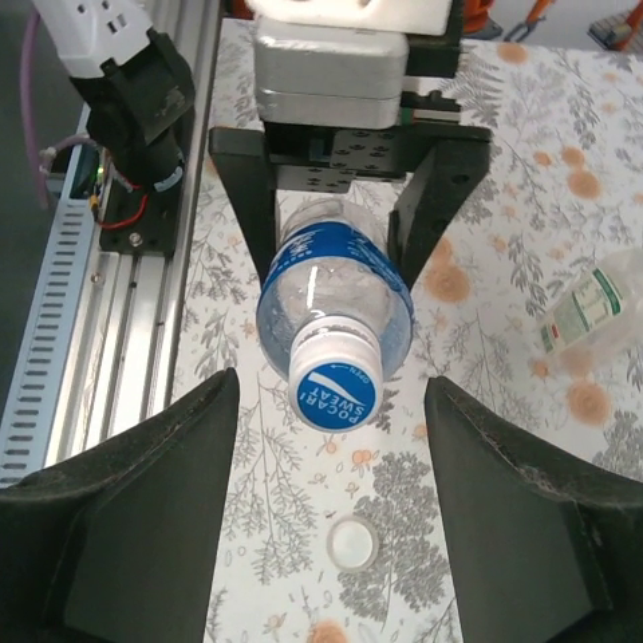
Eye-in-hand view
Question: With zero at the image's left edge, would a horizontal ruler reading at the tall narrow bottle seen at <636, 295> exceed one at the loose white cap seen at <351, 541>?
Answer: yes

Question: If the aim is to nudge the loose white cap seen at <351, 541> so it ends up nearer the tall narrow bottle seen at <636, 295>, should the gripper contact the loose white cap seen at <351, 541> on its left or right side from the camera's perspective?
Answer: left

Question: If the photo were rotated 90 degrees clockwise, which would be further left: the tall narrow bottle seen at <636, 295> or the loose white cap seen at <351, 541>?
Answer: the loose white cap

